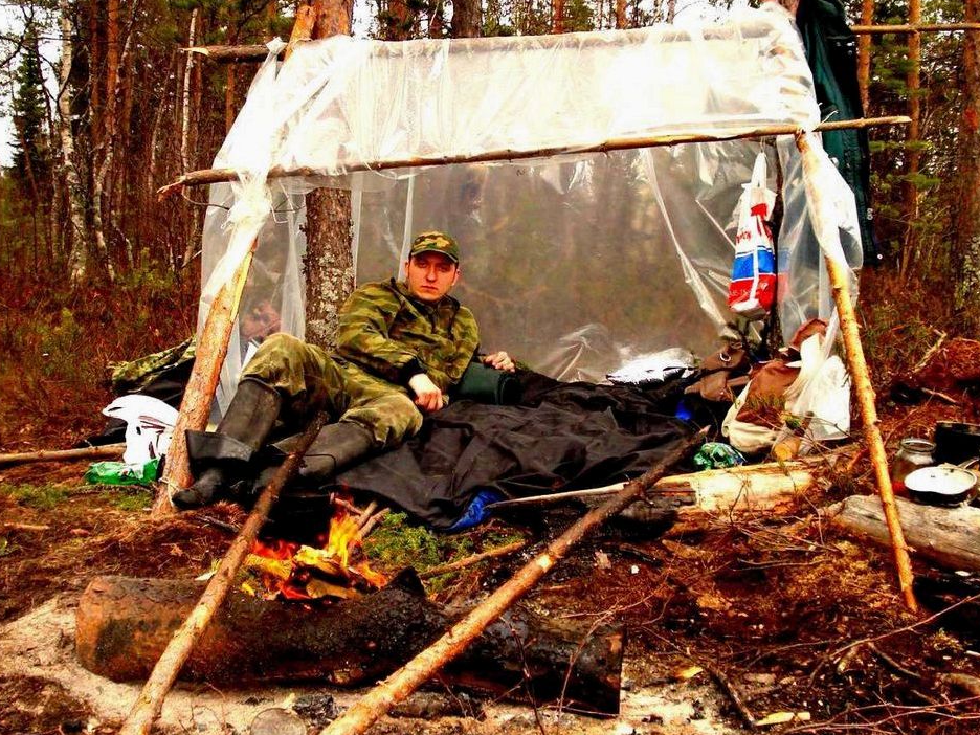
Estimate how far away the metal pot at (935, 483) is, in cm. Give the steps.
Opposite edges: (903, 485), (976, 485)
Actual span ~ 29.2 cm
Apparent span = 976 - 903 = 73 px
Focal length ~ 780 px
Distance = focal length * actual span / apparent span = 780 * 29.2 / 73 = 312.0 cm
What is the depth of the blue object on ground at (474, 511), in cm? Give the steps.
Opposite edges: (493, 492), (459, 532)
Actual span ~ 25.5 cm
Apparent span = sqrt((493 - 459)**2 + (532 - 492)**2) = 52 px
Distance = focal length * actual span / apparent span = 780 * 25.5 / 52 = 382.5 cm
